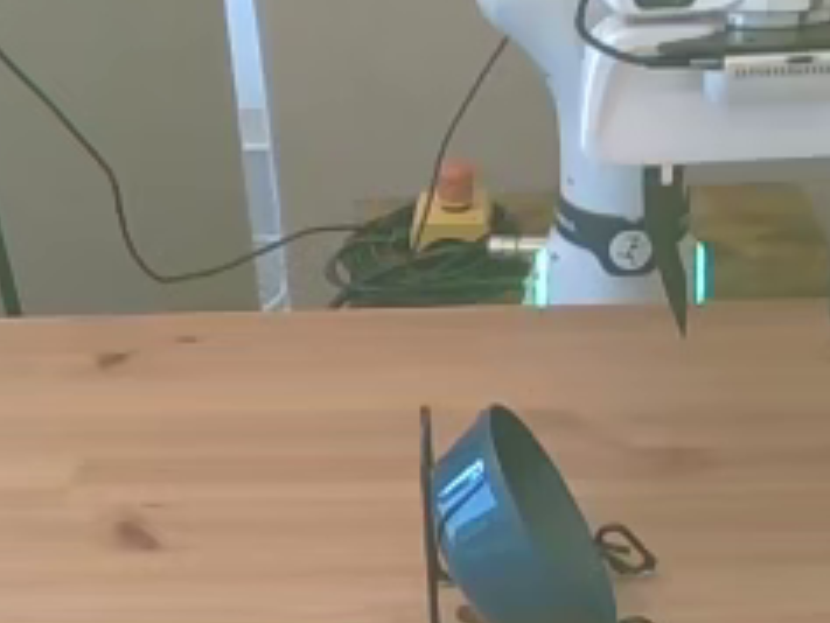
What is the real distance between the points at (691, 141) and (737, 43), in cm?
5.4
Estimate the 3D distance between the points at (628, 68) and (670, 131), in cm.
4.0
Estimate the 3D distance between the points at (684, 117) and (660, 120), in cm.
1.2
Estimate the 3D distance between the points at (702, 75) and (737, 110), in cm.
2.5
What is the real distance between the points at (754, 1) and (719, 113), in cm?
6.4
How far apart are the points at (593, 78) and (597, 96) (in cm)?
0.9
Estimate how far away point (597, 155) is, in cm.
70.8
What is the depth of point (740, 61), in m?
0.687
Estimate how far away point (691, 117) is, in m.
0.697
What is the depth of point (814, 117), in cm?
69.4
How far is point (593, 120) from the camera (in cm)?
69.7
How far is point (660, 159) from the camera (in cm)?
70.8
